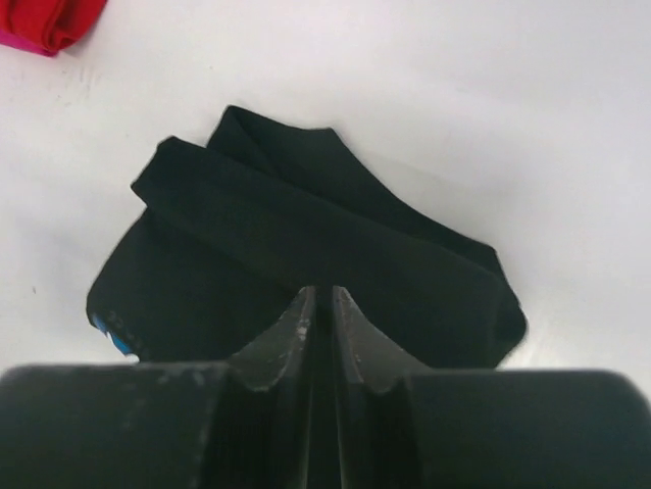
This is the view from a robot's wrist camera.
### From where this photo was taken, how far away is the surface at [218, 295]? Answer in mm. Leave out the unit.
298

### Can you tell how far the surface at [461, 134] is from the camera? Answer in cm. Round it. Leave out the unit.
30

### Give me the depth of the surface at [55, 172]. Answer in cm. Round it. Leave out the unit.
37

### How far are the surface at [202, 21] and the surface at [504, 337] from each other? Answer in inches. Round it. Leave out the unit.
14

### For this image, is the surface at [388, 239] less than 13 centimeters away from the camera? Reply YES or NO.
NO.

